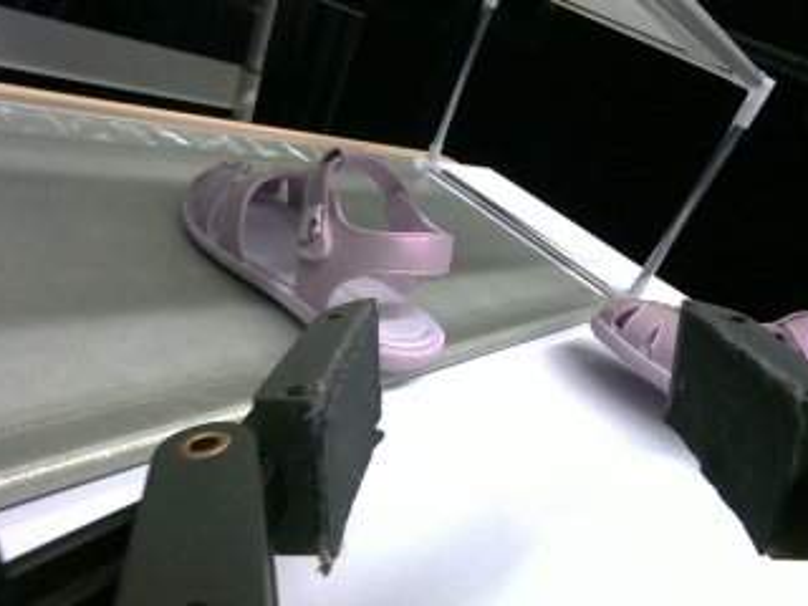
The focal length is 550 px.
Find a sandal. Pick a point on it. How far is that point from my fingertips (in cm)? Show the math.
Where the fingertips would meet: pixel (526, 339), depth ≈ 11.4 cm
Sandal: pixel (266, 220), depth ≈ 30.8 cm
Forward = object depth - fingertip depth = 30.8 - 11.4 = 19.4 cm
Right of the fingertips ≈ -13.0 cm
Down from the fingertips ≈ -5.4 cm
Straight-line distance = √(forward² + right² + down²) = √(19.4² + (-13.0)² + (-5.4)²) = 24.0 cm
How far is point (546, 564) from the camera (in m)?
0.202
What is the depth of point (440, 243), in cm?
23.0
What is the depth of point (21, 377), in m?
0.175
